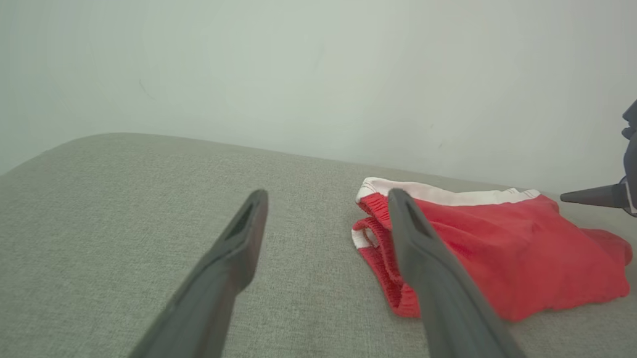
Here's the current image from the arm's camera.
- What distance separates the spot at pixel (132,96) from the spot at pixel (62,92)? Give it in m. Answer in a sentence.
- I get 0.133 m.
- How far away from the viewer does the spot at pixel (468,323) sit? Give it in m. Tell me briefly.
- Roughly 0.059 m.
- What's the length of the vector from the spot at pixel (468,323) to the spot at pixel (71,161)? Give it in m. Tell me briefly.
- 0.437 m or so.
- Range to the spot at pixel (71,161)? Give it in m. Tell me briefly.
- 0.351 m or so.
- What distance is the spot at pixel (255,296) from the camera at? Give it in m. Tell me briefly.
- About 0.211 m.
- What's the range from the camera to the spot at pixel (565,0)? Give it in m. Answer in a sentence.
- It's 0.474 m away.
